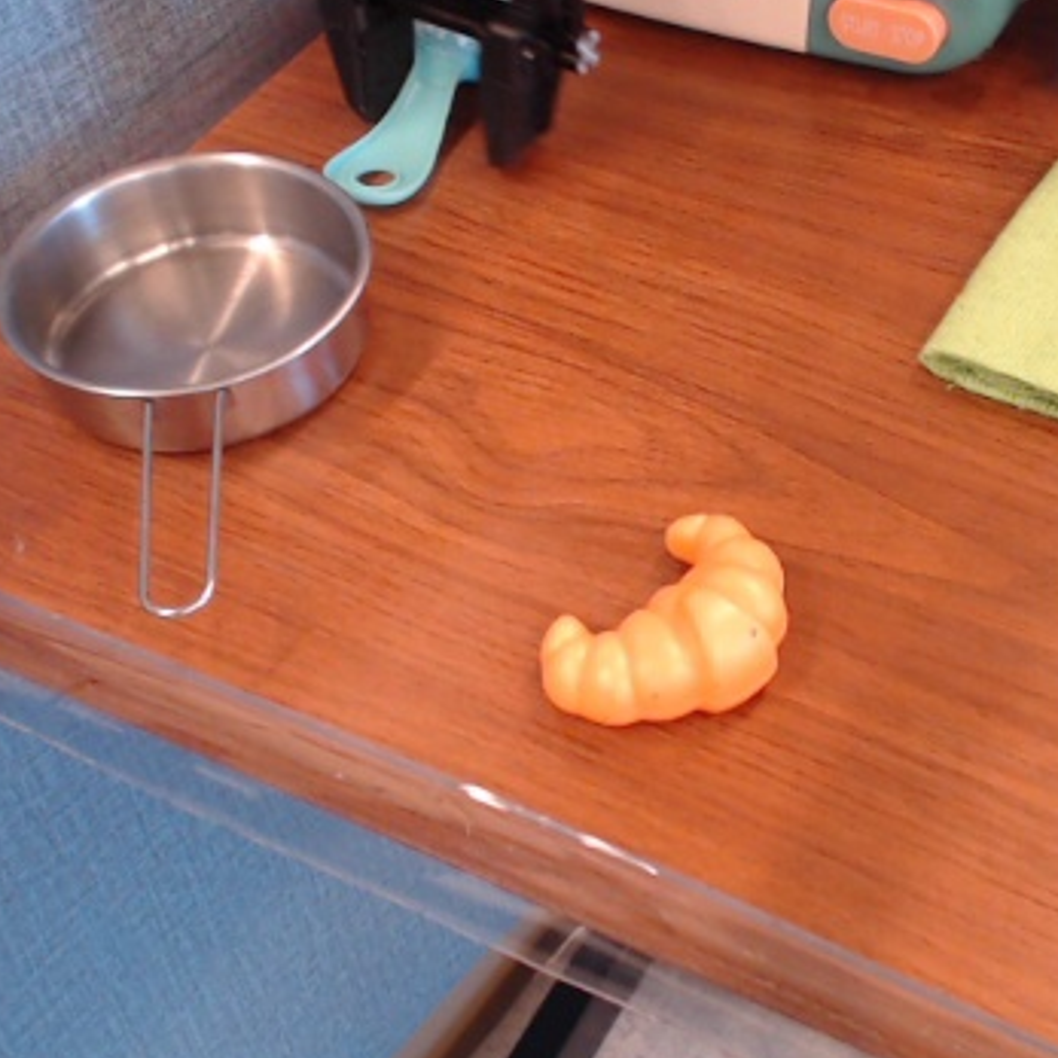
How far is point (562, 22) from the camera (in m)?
0.535
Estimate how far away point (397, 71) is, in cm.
59.0
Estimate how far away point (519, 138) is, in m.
0.558
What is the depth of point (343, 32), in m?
0.562
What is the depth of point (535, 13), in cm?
53.4
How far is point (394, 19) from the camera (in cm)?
57.8
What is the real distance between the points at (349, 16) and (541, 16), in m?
0.065
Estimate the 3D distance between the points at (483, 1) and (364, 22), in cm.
4.3
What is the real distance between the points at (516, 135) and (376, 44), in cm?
5.8
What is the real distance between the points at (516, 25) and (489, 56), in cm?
1.4
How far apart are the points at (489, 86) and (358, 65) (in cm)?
5.0
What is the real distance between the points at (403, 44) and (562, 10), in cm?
7.9
